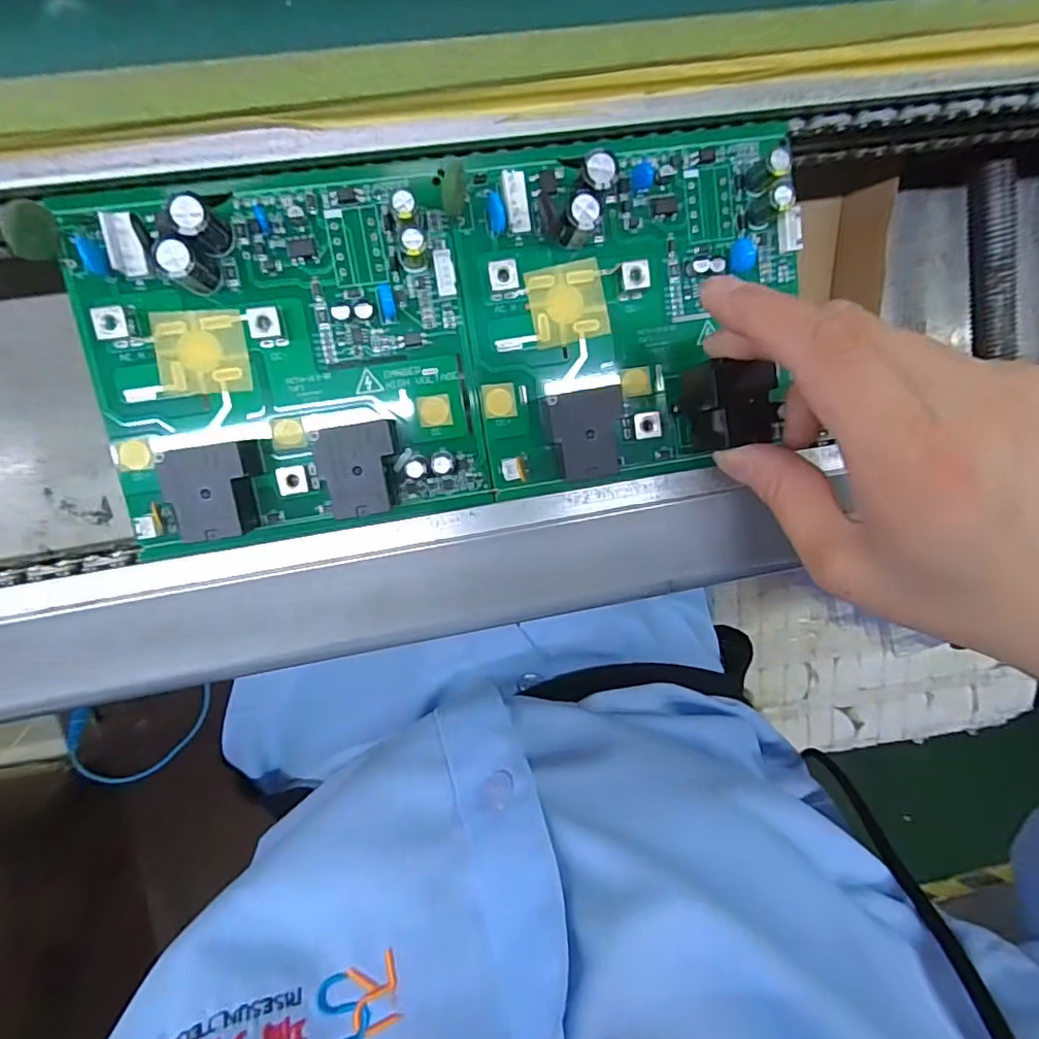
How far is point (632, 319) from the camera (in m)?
0.19
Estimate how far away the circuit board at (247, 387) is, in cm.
19.7
